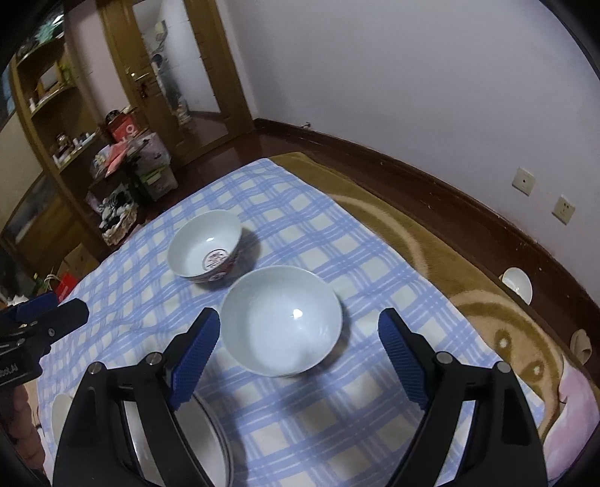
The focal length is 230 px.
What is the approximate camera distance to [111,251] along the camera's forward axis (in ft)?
3.523

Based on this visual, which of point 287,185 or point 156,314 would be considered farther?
point 287,185

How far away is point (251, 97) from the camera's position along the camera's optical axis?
5.649 ft

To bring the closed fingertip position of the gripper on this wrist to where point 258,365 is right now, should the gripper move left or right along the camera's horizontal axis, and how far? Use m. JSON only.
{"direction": "left", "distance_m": 0.038}

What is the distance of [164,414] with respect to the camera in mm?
43

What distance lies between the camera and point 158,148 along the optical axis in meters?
1.212

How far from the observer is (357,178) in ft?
3.683

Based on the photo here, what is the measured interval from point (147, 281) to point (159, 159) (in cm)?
129.6

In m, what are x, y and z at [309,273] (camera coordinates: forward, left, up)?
(0.228, -0.010, -0.024)

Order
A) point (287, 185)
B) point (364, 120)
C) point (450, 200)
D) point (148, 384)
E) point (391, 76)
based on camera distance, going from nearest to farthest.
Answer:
point (148, 384) < point (287, 185) < point (391, 76) < point (450, 200) < point (364, 120)

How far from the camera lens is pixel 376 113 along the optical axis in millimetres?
927

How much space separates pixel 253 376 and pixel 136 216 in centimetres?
137.3

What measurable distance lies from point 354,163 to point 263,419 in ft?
4.221

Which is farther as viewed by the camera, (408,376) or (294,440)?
(294,440)

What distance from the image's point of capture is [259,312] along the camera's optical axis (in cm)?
24.5

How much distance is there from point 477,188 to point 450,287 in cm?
78.6

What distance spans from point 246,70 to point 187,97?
0.563m

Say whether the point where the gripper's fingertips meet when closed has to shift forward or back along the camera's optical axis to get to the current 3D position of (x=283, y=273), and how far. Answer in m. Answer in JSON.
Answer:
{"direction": "forward", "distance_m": 0.105}

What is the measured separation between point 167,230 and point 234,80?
1831 millimetres

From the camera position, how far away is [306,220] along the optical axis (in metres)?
0.346

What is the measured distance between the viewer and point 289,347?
0.223 m

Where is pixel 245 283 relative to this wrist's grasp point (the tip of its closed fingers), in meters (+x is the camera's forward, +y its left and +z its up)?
(0.096, 0.055, 0.001)

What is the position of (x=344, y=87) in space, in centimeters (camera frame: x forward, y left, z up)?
(96.2, -22.9, 82.8)

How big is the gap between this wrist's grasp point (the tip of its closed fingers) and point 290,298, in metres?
0.122

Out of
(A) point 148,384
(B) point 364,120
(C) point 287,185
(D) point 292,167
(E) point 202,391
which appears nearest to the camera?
(A) point 148,384

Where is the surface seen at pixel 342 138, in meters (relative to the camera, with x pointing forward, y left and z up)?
(1.241, -0.255, 0.651)
